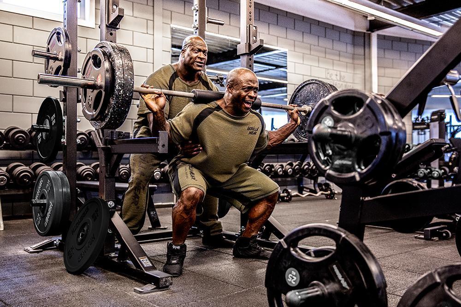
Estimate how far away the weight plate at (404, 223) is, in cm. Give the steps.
Opposite edges: (407, 178), (407, 233)
True span ≈ 17.9 cm
Span in pixels = 233 - 178 = 55 px
Focal length ≈ 440 px
Distance = focal length * true span / span in pixels = 440 * 17.9 / 55 = 143.2 cm
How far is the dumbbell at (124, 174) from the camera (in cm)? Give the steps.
Opposite edges: (123, 164), (123, 182)
True span ≈ 18.9 cm
Span in pixels = 182 - 164 = 18 px
Distance = focal length * true span / span in pixels = 440 * 18.9 / 18 = 462.0 cm
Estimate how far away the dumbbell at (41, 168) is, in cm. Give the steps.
Opposite edges: (34, 176), (52, 168)
True span ≈ 19.6 cm
Span in pixels = sqrt((52 - 34)^2 + (176 - 168)^2) = 20 px
Distance = focal length * true span / span in pixels = 440 * 19.6 / 20 = 431.2 cm
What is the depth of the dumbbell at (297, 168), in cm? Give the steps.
Opposite edges: (297, 161), (296, 176)
True span ≈ 22.6 cm
Span in pixels = sqrt((297 - 296)^2 + (176 - 161)^2) = 15 px
Distance = focal length * true span / span in pixels = 440 * 22.6 / 15 = 662.9 cm
